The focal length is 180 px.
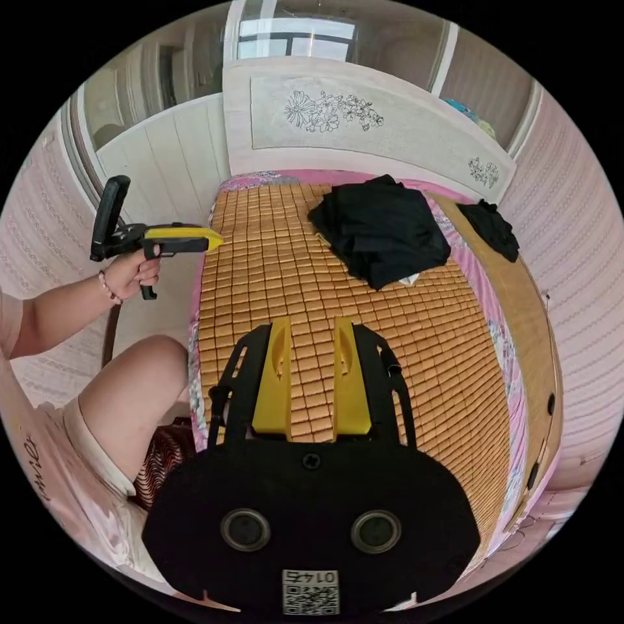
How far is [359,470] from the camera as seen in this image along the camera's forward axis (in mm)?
41

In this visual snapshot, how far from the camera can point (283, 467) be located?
0.138 feet

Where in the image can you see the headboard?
(364, 133)
